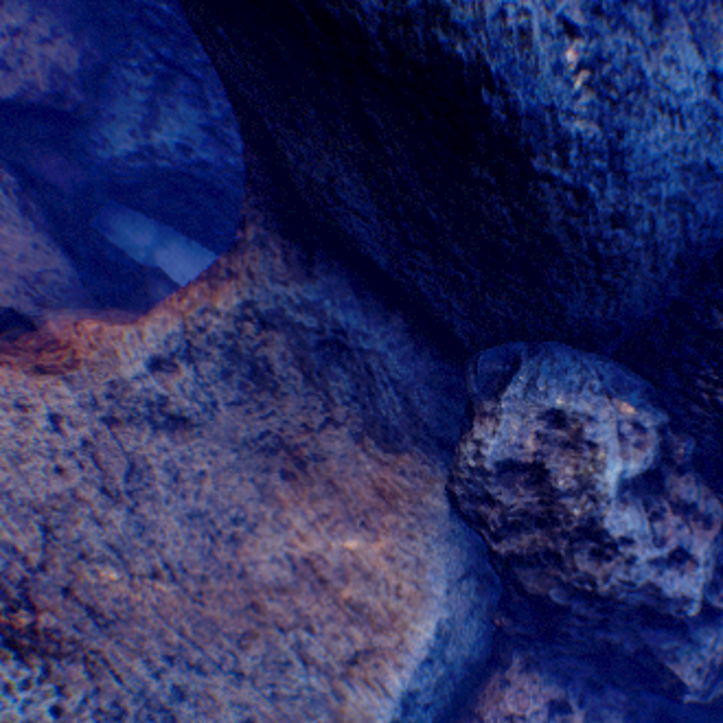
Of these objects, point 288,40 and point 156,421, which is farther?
point 156,421

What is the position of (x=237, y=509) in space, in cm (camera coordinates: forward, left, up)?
(374, 60, -78)

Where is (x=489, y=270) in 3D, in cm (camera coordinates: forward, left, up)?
(305, -58, 39)

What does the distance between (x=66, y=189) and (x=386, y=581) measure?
321 centimetres

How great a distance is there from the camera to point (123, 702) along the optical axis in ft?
9.48

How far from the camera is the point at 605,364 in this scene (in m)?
3.26

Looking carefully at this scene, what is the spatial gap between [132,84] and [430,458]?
119 inches

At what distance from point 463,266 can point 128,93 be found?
2.83m

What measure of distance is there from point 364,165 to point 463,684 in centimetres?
282

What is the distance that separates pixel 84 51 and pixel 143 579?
10.5 ft

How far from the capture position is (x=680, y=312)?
10.2ft

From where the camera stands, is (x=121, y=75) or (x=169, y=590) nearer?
(x=169, y=590)

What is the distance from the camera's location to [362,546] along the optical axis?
372cm

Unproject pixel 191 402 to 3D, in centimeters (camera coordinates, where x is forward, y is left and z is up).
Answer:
(373, 81, -22)

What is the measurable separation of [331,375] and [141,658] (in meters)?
1.57

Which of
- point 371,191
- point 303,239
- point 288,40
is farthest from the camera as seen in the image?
point 303,239

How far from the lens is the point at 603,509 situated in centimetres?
296

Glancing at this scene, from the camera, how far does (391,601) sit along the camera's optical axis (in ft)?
11.7

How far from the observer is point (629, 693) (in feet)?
12.8

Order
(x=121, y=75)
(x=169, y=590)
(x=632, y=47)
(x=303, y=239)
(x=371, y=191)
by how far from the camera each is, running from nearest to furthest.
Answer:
(x=632, y=47) < (x=371, y=191) < (x=169, y=590) < (x=303, y=239) < (x=121, y=75)

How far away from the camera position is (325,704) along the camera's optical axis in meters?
3.32

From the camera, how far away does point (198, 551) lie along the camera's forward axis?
355 centimetres
